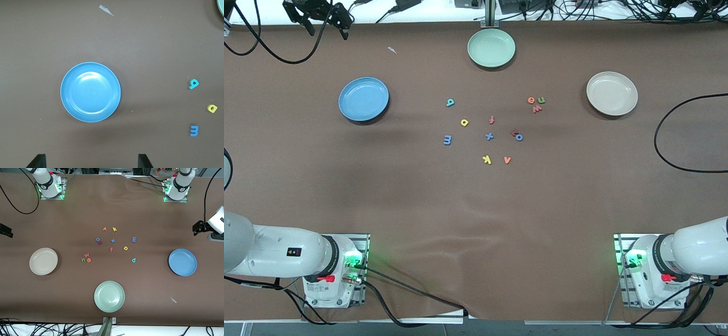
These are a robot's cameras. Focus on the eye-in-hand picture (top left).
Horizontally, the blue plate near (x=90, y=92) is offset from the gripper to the left.
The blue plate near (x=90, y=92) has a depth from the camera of 52.6 cm.
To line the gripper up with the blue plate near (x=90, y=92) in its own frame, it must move 5.0 cm up.
